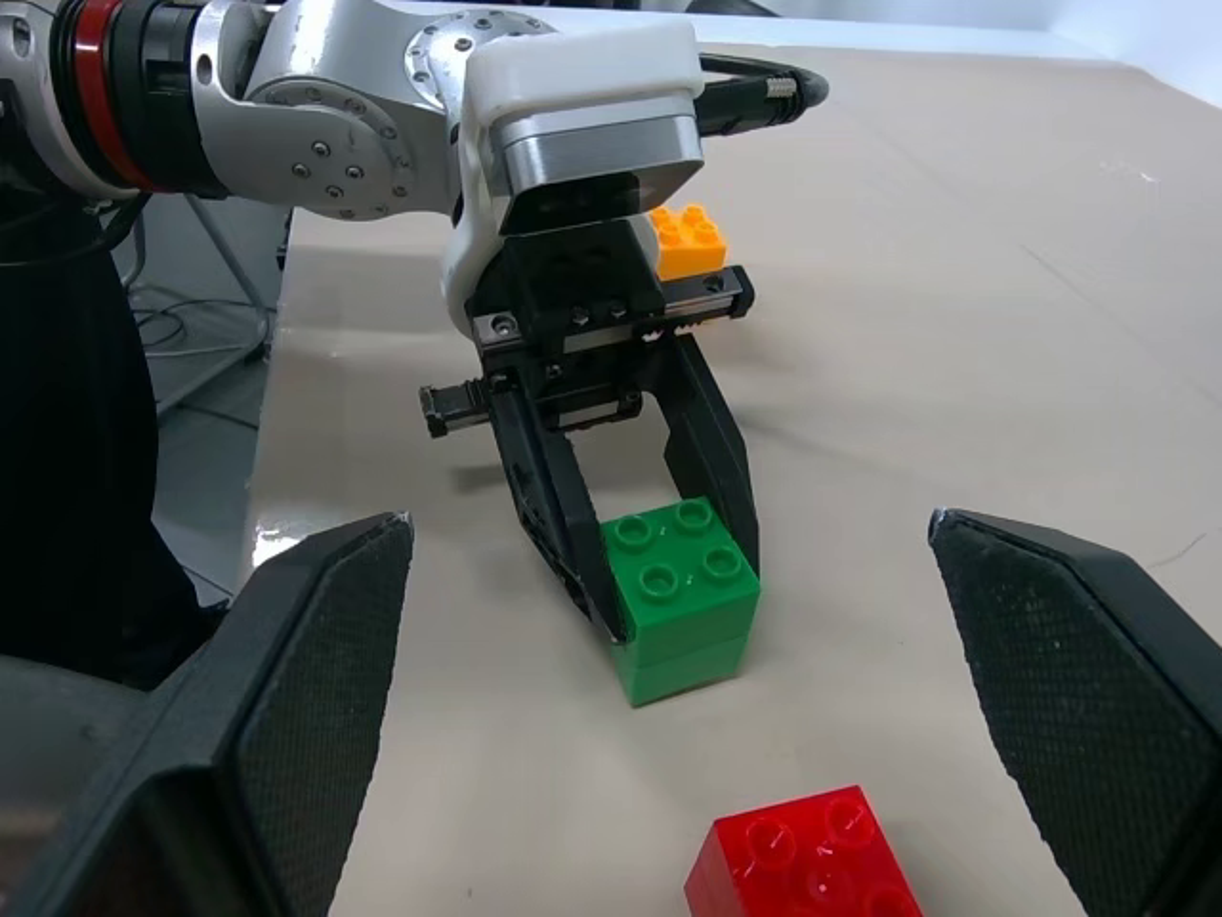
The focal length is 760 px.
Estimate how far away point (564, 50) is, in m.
0.14
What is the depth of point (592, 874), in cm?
15.6
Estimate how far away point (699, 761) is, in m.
0.17
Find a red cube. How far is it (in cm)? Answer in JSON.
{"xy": [804, 858], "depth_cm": 13.0}
